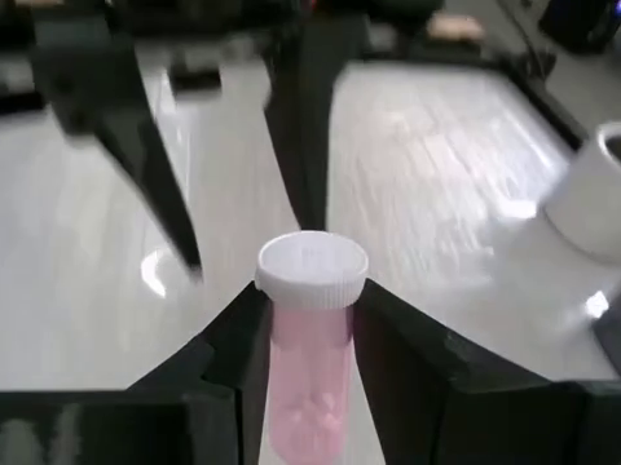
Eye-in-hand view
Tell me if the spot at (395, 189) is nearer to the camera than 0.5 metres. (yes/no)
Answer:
yes
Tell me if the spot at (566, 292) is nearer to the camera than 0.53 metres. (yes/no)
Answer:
yes
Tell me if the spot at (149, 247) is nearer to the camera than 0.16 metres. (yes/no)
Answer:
no
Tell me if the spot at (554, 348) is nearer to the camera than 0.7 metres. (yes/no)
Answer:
yes
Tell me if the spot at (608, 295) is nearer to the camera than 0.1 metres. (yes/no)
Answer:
no
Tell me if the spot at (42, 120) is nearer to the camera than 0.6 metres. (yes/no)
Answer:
yes
